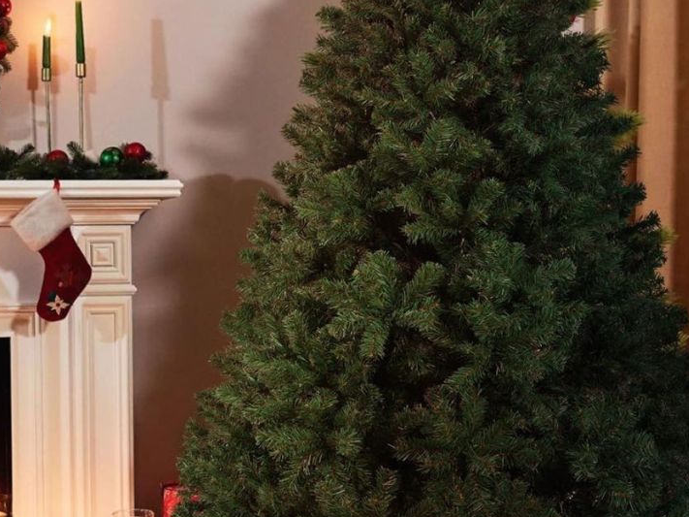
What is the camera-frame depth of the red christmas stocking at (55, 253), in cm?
287.3
